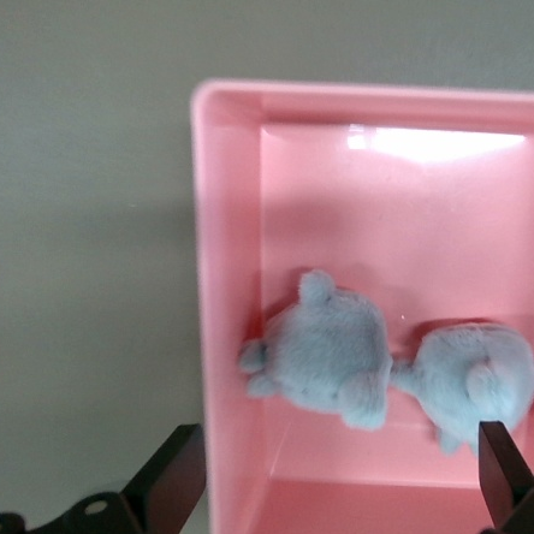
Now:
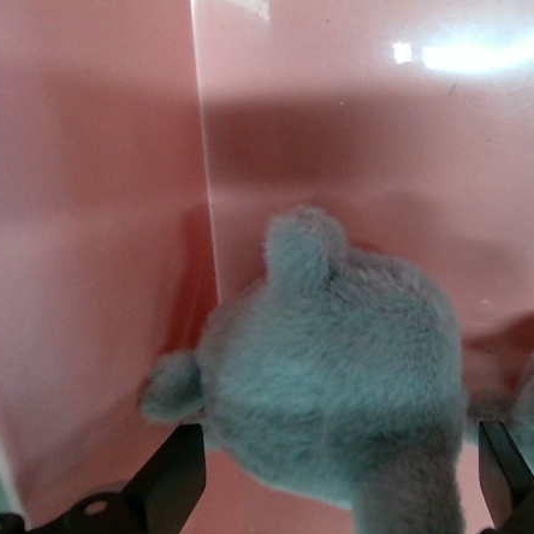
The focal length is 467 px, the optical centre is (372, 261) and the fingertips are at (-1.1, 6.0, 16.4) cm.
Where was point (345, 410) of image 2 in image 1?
[335, 353]
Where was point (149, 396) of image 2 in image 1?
[243, 358]
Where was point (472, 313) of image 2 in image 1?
[396, 323]
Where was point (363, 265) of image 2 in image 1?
[342, 295]
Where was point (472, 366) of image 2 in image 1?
[395, 349]
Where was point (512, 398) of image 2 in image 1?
[413, 360]
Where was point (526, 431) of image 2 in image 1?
[417, 371]
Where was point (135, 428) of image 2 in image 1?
[234, 374]
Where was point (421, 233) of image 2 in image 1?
[369, 282]
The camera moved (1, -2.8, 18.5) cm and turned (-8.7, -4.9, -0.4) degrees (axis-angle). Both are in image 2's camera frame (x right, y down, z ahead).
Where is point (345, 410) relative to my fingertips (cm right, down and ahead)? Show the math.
In image 1: (335, 353)
Lens distortion: small
With the camera's turn undone = (335, 353) rotated by (8.7, 4.9, 0.4) degrees = (375, 281)
Shift in y = 281 - 410 = -129 px
Pixels from centre = 281 - 261 = 20 px
Depth = (focal length × move down - pixels from centre × move ahead) / shift = (467 × (-2.8) - 20 × 18.5) / (-129) = (-1307.6 - 370) / (-129) = -1677.6 / (-129) = 13.0 cm
Right of the camera = (x - centre x) × depth / focal length = (345 - 372) × 13.0 / 467 = -0.8 cm
Down from the camera = (y - centre y) × depth / focal length = (410 - 261) × 13.0 / 467 = 4.1 cm
Offset = (right, down, depth) - fingertips = (-0.8, 4.1, 13.0) - (-1.1, 6.0, 16.4) = (0.3, -1.9, -3.4) cm
Between the fingers? no
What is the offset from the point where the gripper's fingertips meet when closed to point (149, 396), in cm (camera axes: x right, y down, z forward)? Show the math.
In image 1: (243, 358)
Lens distortion: small
With the camera's turn undone = (243, 358) rotated by (8.7, 4.9, 0.4) degrees = (287, 284)
Shift in x = 287 - 149 = 138 px
Pixels from centre = 287 - 372 = -85 px
Depth = (focal length × move right - pixels from centre × move ahead) / shift = (467 × 1 - (-85) × 18.5) / 138 = (467 - (-1572.5)) / 138 = 2039.5 / 138 = 14.8 cm
Right of the camera = (x - centre x) × depth / focal length = (149 - 372) × 14.8 / 467 = -7.1 cm
Down from the camera = (y - centre y) × depth / focal length = (396 - 261) × 14.8 / 467 = 4.3 cm
Offset = (right, down, depth) - fingertips = (-7.1, 4.3, 14.8) - (-1.1, 6.0, 16.4) = (-6.0, -1.7, -1.6) cm
Between the fingers? no
